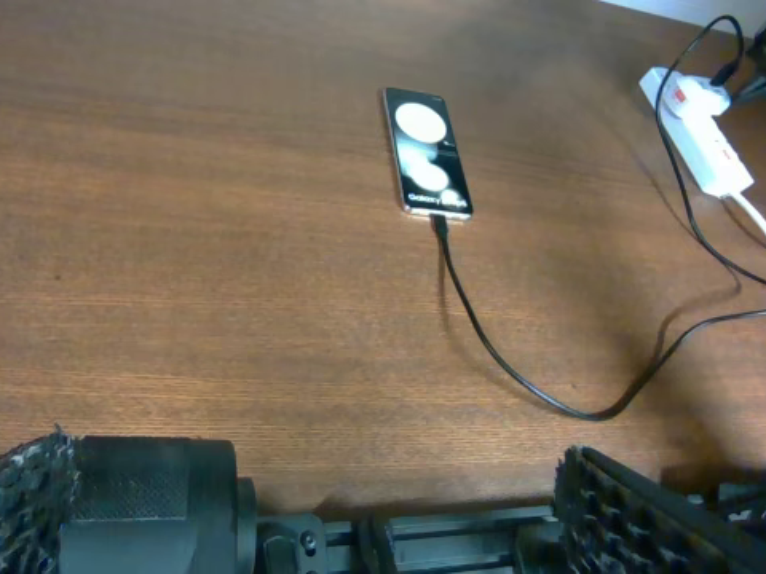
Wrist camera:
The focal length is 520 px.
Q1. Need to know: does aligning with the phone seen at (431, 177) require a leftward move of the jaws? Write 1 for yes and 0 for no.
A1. 0

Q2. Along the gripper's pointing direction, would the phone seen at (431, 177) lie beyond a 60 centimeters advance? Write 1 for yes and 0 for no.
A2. 0

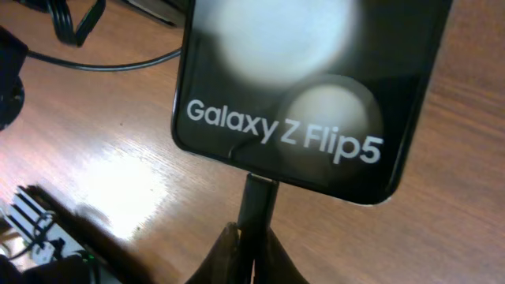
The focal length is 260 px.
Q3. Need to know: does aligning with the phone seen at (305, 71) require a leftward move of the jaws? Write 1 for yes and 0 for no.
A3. 0

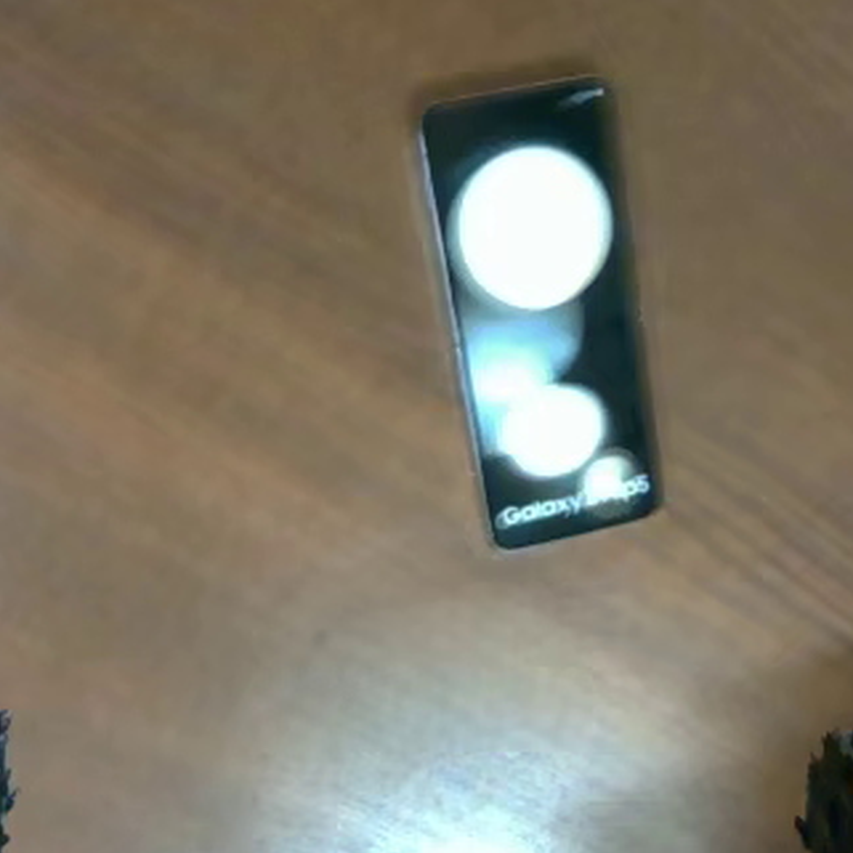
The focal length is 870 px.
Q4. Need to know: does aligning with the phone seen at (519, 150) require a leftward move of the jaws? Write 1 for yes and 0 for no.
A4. 0

